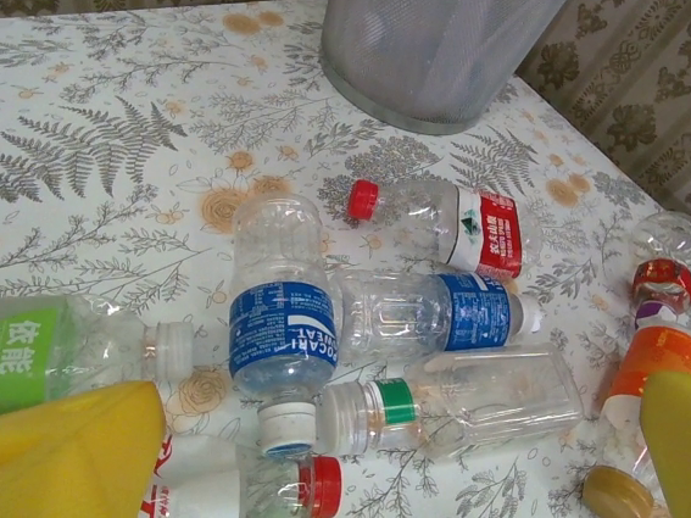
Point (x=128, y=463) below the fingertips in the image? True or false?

True.

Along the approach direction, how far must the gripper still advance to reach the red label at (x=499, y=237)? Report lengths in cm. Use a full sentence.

Only counting the approach direction, the red label at (x=499, y=237) is forward of the fingertip plane by 29.6 centimetres.

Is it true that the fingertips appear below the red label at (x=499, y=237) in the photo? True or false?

True.

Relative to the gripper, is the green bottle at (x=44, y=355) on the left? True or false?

true

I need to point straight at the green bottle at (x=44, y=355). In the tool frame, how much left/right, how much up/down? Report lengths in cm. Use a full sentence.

The sideways and vertical offset from the gripper's axis to the green bottle at (x=44, y=355) is 16.6 centimetres left and 8.1 centimetres down.

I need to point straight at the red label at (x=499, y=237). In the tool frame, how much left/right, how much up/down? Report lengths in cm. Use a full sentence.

In the end effector's frame, pointing the fingers straight at the red label at (x=499, y=237) calls for a shift of 9.2 centimetres right and 11.6 centimetres down.

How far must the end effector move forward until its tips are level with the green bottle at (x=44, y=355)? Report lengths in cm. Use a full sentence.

The gripper's remaining advance to be level with the green bottle at (x=44, y=355) is 10.4 centimetres.

